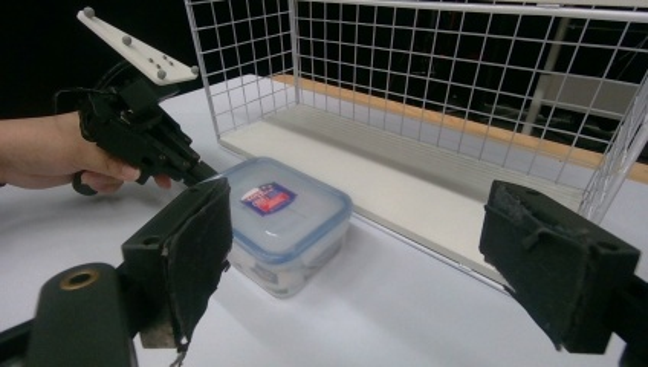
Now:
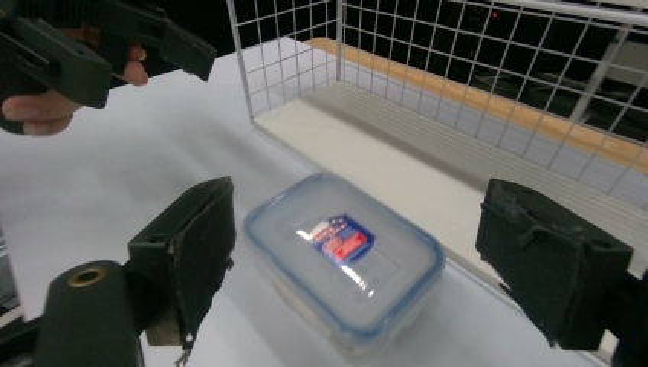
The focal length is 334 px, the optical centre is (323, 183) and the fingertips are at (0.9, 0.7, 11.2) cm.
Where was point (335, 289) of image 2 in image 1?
[260, 230]
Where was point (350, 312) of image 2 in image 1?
[271, 244]
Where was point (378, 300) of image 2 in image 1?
[293, 236]
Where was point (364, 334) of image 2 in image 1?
[282, 256]
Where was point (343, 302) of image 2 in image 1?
[265, 237]
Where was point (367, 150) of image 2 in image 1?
[322, 155]
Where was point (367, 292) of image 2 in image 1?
[285, 231]
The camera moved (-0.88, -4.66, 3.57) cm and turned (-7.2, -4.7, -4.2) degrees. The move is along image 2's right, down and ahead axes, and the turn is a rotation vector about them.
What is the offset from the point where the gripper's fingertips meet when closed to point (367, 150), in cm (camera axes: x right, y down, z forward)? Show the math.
Same point in image 1: (322, 155)
Lens distortion: small
Without the rotation = (322, 155) rotated by (7.2, 4.7, 4.2) degrees = (353, 113)
Shift in y = 113 − 150 = -37 px
Pixels from centre = 113 − 183 = -70 px
Depth = (focal length × move down − pixels from centre × move ahead) ÷ shift = (334 × (-4.66) − (-70) × 3.57) ÷ (-37) = (-1556.44 − (-249.9)) ÷ (-37) = -1306.54 ÷ (-37) = 35.3 cm
Right of the camera = (x − centre x) × depth ÷ focal length = (367 − 323) × 35.3 ÷ 334 = 4.7 cm
Down from the camera = (y − centre y) × depth ÷ focal length = (150 − 183) × 35.3 ÷ 334 = -3.5 cm
From the fingertips = (right, down, depth) − fingertips = (4.7, -3.5, 35.3) − (0.9, 0.7, 11.2) = (3.8, -4.2, 24.1) cm
Would closing now pinch that exact spot? no
